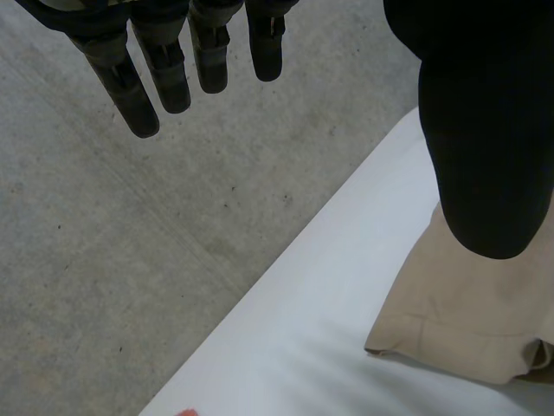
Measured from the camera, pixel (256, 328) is 19.9 inches away.
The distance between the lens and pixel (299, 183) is 29.8 inches.
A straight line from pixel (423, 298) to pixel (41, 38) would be 28.0 inches long.
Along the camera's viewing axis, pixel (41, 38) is 22.8 inches out.
